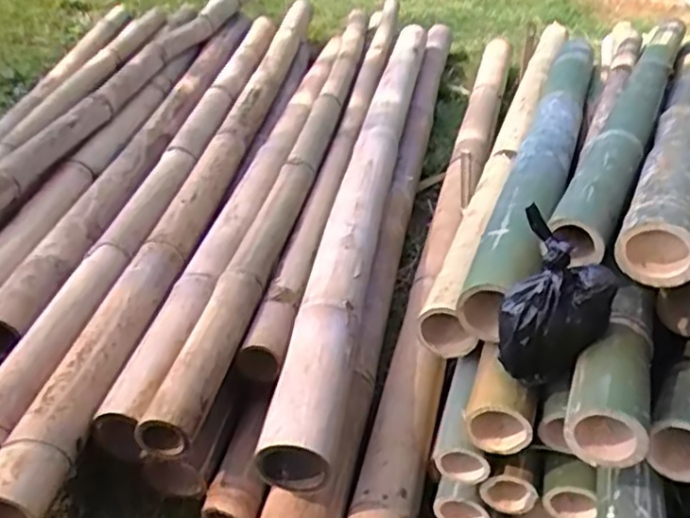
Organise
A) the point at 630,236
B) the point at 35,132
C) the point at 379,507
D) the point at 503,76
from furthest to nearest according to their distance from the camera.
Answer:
the point at 503,76 → the point at 35,132 → the point at 379,507 → the point at 630,236

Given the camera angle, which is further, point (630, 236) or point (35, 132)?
point (35, 132)

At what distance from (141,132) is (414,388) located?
846 millimetres

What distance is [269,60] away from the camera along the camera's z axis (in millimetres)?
1636

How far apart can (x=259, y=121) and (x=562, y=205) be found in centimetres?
86.5

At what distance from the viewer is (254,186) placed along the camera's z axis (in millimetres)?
1144

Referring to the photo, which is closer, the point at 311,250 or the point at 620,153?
the point at 620,153

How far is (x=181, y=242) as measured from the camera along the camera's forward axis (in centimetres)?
102.6

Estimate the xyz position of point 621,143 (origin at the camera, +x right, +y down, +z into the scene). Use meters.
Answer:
(0.319, -0.133, 0.766)

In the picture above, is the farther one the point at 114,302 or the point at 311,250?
the point at 311,250

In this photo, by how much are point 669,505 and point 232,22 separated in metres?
1.599

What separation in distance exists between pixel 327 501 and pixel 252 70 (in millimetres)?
1108

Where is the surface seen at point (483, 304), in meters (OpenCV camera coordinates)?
(0.140, 0.047, 0.674)

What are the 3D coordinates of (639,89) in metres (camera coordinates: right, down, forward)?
(0.441, -0.254, 0.996)

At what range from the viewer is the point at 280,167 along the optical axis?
1203 millimetres

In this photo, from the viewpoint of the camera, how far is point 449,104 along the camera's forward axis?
1.799 metres

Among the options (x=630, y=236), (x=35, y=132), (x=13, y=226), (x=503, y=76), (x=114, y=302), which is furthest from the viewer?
(x=503, y=76)

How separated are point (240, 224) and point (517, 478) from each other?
0.601 metres

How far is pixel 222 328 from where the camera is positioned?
0.802 meters

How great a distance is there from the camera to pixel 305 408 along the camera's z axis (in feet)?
2.329

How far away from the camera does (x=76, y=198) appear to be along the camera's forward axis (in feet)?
3.901

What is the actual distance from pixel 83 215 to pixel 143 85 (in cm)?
44.9

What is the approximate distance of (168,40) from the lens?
160.4 centimetres
